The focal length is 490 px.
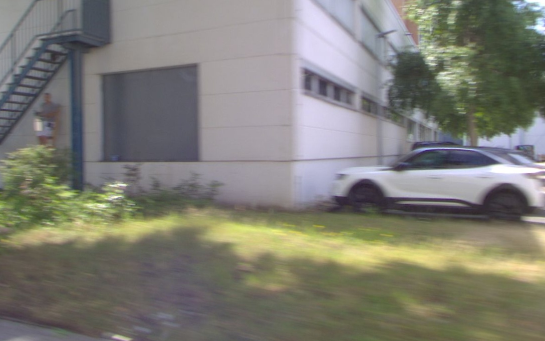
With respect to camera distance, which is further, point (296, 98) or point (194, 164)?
point (194, 164)

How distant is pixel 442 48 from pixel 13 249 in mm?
15553

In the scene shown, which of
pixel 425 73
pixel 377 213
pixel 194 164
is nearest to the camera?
pixel 377 213

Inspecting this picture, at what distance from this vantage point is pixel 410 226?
347 inches

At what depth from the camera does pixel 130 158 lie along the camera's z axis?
12.6 meters

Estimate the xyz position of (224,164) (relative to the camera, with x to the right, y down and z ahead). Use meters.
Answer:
(-1.14, -0.14, 11.47)

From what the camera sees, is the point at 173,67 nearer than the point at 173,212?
No

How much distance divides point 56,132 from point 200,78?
4.71m

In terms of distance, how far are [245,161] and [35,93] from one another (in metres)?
7.07

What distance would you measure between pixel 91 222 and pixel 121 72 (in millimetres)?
5571

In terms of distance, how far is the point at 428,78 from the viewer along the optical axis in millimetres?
18388

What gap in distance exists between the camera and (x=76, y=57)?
39.8 ft

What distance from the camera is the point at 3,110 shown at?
12.8 m

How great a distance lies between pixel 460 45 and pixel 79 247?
14115mm

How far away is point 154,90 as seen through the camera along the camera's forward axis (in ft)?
40.2

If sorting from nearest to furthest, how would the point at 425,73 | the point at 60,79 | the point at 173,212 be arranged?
the point at 173,212 < the point at 60,79 < the point at 425,73

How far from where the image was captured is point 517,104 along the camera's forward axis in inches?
640

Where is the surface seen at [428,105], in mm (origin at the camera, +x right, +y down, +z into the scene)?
(5741, -2310, 18499)

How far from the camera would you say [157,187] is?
11.0m

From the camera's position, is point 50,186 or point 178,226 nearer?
point 178,226

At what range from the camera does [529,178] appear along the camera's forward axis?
9.34 m

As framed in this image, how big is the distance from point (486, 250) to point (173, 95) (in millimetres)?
8037

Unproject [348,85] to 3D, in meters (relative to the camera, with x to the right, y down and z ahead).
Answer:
(2.32, -2.53, 15.27)
